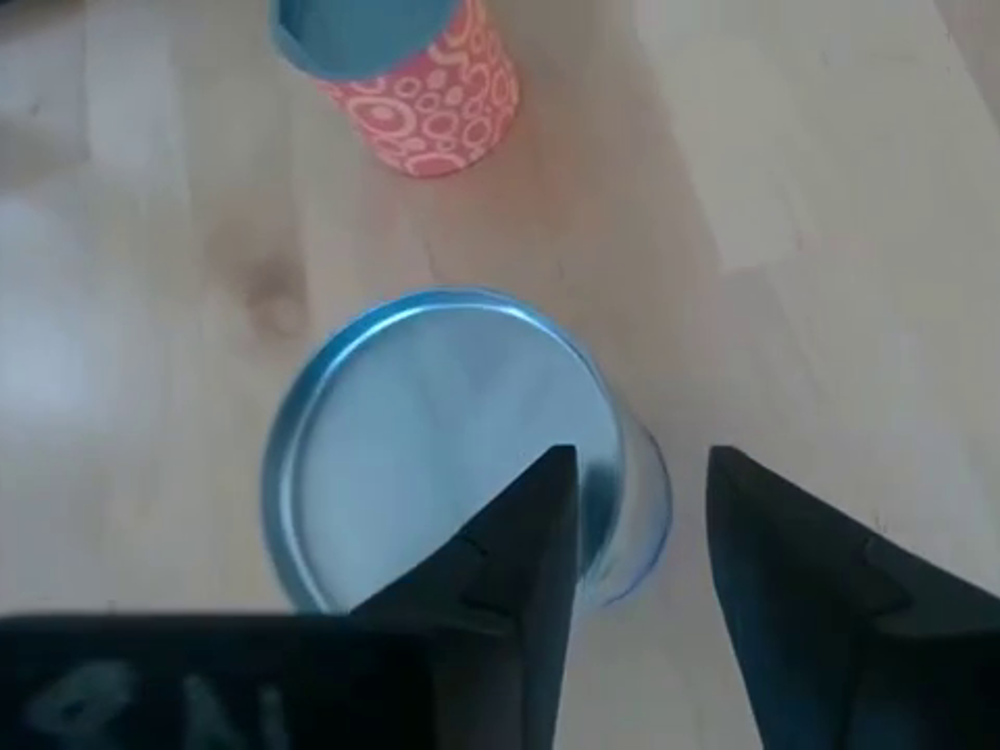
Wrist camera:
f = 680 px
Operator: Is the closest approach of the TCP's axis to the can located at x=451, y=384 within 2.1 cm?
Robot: no
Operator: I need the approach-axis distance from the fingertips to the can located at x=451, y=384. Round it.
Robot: 1 in from the fingertips.
